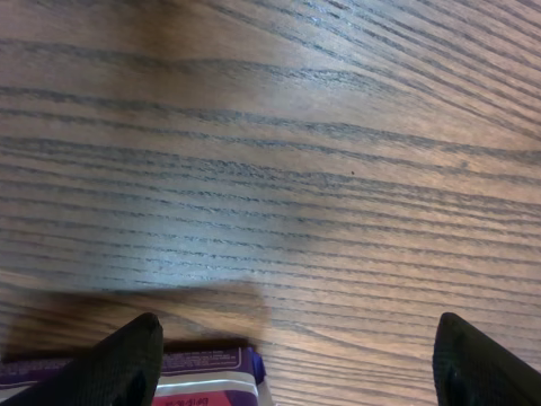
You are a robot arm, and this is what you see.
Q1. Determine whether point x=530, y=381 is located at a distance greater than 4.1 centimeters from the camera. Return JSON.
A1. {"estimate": true}

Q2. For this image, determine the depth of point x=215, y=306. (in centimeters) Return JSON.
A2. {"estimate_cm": 17.3}

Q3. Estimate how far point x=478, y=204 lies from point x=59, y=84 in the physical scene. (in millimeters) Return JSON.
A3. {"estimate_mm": 175}

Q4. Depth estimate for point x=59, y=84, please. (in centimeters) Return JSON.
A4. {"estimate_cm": 12.6}

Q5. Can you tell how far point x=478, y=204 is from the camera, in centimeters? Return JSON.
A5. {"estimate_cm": 16.2}

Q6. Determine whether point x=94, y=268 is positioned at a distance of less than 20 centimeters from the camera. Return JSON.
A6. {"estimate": true}

